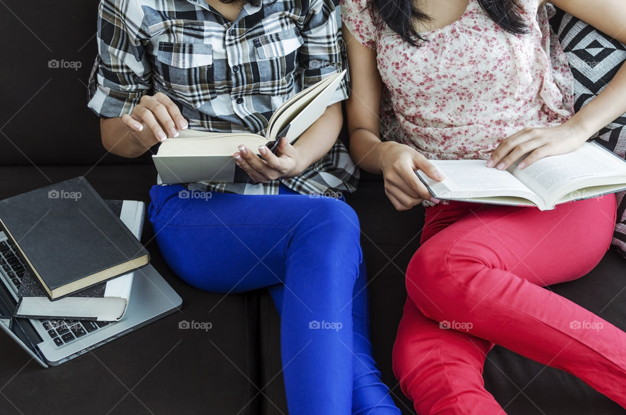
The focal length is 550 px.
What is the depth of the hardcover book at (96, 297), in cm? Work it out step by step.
Opposite edges: (22, 277), (133, 276)
Actual span ~ 19.6 cm
Span in pixels = sqrt((133 - 22)**2 + (277 - 276)**2) = 111 px
Distance = focal length * actual span / span in pixels = 550 * 19.6 / 111 = 97.1 cm
